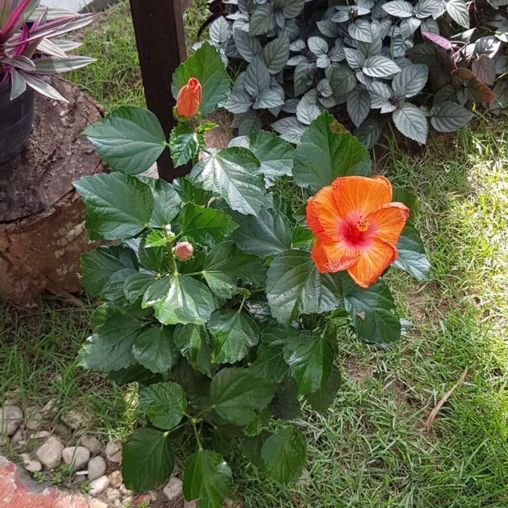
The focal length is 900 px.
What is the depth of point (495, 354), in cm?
171.6
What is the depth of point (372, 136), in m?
1.949
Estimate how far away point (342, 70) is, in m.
1.922
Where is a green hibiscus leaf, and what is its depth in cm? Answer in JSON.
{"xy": [127, 139], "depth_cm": 111.6}
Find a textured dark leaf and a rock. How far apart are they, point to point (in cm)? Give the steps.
Textured dark leaf: at (146, 460), depth ~ 128.4 cm
Rock: at (50, 452), depth ~ 150.4 cm
Difference across the image ~ 19.0 cm
Depth difference = 150.4 - 128.4 = 22.0 cm
Distance = sqrt(difference across the image**2 + depth difference**2) = sqrt(19.0**2 + 22.0**2) = 29.1 cm
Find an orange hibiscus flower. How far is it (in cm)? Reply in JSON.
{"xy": [356, 227], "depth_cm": 102.3}
